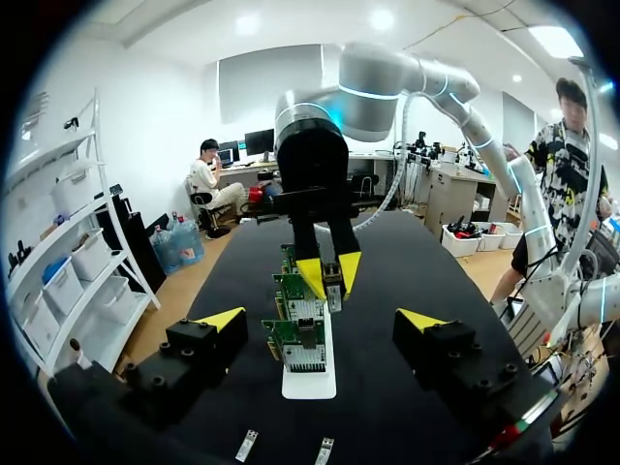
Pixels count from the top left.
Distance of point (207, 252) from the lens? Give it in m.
1.984 metres
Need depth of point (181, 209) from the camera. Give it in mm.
2297 millimetres
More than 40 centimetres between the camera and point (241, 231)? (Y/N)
Y
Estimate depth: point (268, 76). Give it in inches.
87.9 inches
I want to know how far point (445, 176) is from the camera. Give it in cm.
164.8 centimetres
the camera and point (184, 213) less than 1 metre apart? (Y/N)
N
